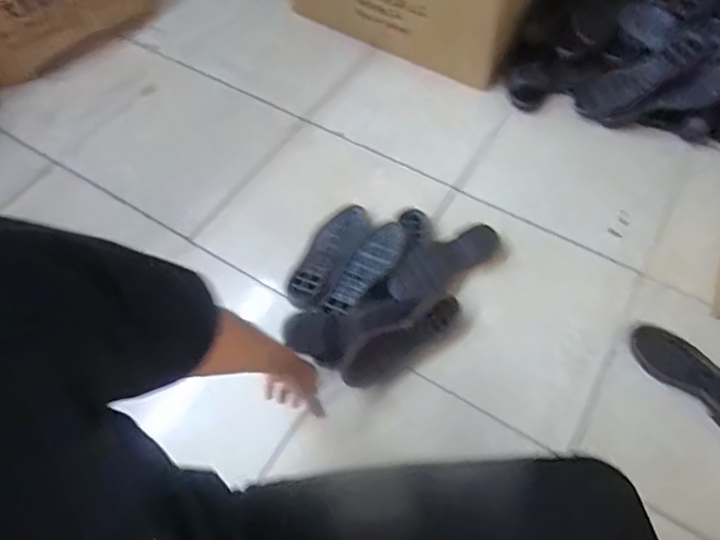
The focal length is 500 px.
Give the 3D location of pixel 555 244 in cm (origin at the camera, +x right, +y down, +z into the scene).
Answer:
(38.1, -5.0, 97.5)

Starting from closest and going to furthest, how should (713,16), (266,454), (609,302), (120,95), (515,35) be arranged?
(266,454) → (609,302) → (713,16) → (515,35) → (120,95)

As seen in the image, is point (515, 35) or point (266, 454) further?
point (515, 35)

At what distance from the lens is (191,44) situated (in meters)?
1.406

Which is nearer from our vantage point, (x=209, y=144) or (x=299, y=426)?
(x=299, y=426)

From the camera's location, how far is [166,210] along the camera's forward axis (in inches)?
58.91

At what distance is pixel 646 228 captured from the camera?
1.021 m

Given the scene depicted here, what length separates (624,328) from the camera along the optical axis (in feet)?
2.919

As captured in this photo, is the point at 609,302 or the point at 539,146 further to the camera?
the point at 539,146

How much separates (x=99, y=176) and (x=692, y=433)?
1.506 metres

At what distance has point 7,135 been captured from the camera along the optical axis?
1293 millimetres

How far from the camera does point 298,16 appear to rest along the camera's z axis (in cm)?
128.7

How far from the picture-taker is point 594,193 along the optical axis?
105.4 centimetres

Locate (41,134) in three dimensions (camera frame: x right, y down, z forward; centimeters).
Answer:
(-83.5, -35.4, 132.2)

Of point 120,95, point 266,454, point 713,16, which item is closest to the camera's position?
point 266,454

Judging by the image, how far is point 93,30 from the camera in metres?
1.334

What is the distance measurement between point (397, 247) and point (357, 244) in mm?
78

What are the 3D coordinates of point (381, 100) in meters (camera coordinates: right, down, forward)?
(0.049, -0.399, 1.181)

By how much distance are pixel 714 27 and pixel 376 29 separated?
72.2 cm

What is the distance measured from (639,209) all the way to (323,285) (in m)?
0.680

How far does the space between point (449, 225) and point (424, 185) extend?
5.37 inches

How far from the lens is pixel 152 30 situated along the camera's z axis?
138.2 cm

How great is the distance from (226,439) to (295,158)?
577 mm
